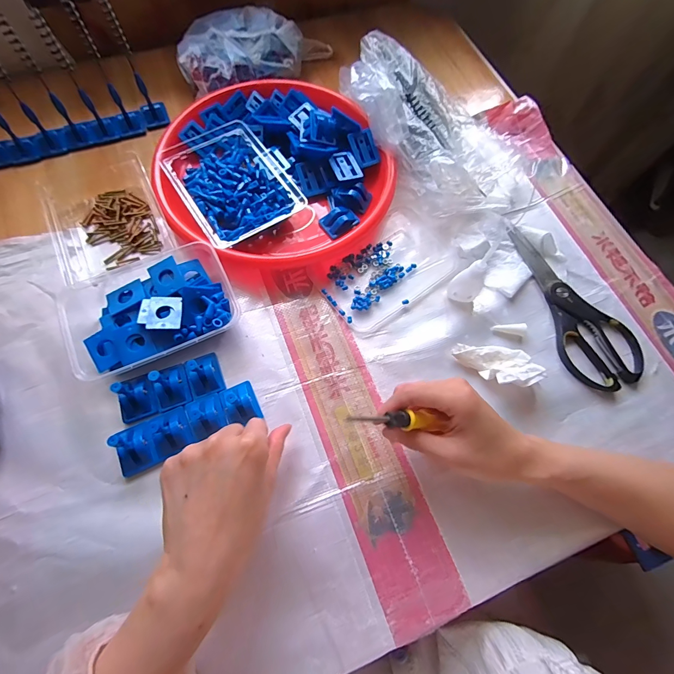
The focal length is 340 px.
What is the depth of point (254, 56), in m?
0.480
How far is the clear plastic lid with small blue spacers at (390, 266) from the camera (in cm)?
41.7
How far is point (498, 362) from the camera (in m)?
0.352
